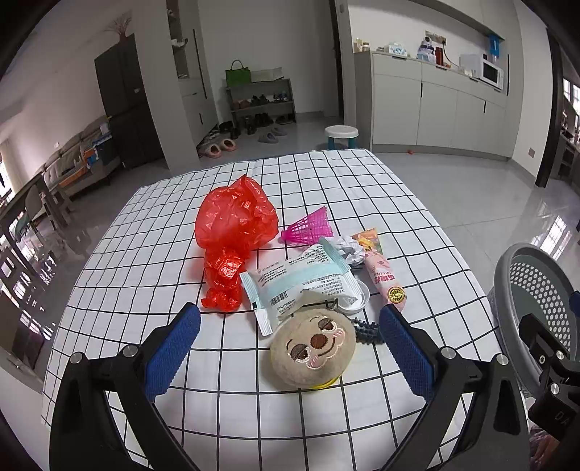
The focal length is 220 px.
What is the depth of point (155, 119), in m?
1.498
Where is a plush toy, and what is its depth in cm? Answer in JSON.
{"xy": [313, 345], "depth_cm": 16.0}
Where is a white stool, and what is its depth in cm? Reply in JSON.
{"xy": [339, 131], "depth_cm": 145.3}
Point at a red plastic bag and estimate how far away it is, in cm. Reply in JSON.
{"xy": [236, 220], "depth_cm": 22.3}
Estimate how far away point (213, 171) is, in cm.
52.8
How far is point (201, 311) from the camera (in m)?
0.242
